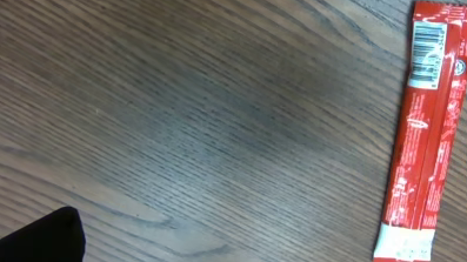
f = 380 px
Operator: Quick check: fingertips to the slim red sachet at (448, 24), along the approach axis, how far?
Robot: 0.113 m
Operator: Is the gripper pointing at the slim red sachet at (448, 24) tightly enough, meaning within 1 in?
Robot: nope
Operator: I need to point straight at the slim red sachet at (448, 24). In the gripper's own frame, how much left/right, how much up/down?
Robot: right 0.084 m and up 0.021 m
